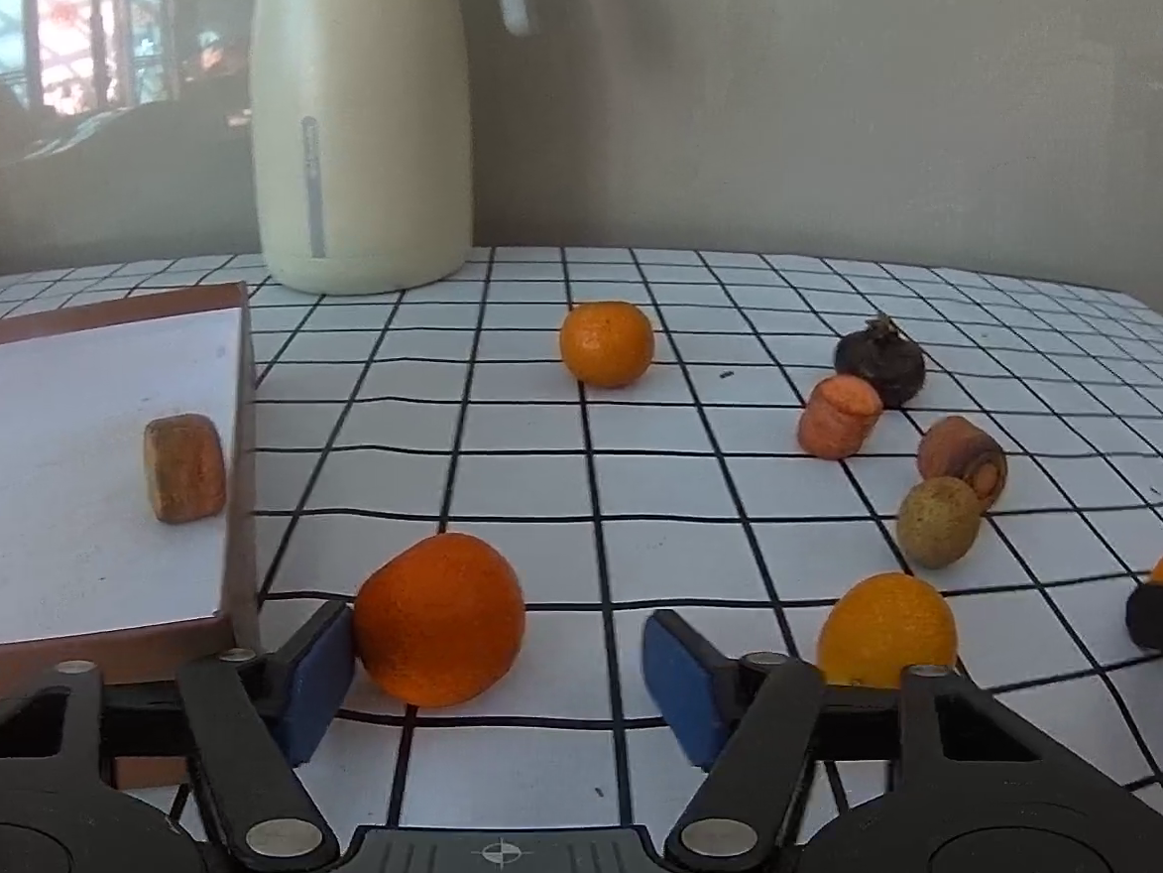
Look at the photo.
Q: Dragging both straight at the camera, does the orange at (x=439, y=621) reach it after the cream thermos jug?
A: no
Q: To centre the cream thermos jug by extending the frame, which side should I extend, right or left?
A: left
Q: If tape were laid horizontally from the left edge of the picture, which would it reach using less tape, the cream thermos jug or the tangerine at (x=604, y=339)?
A: the cream thermos jug
Q: A robot reported the tangerine at (x=604, y=339) as the less distant object compared with the orange at (x=439, y=621). Was that report accurate?
A: no
